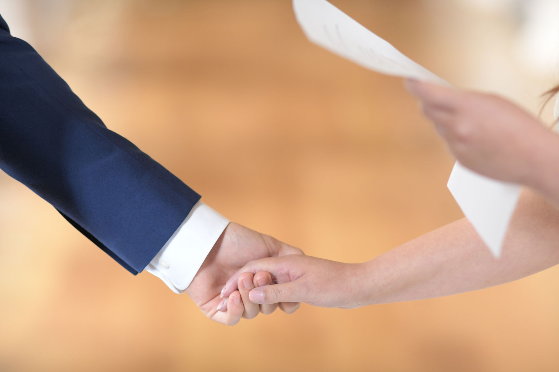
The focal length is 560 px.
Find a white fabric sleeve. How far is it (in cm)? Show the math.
Pixel: (187, 248)
Endpoints: (164, 281), (214, 211)
Size in the image = √((214 − 164)² + (281 − 211)²) = 86 px
Actual size ≈ 9.5 cm
Depth = focal length × actual size / size in the image = 560 × 9.5 / 86 = 61.9 cm
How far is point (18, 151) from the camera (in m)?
0.549
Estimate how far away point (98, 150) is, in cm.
57.2
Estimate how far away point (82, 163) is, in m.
0.566
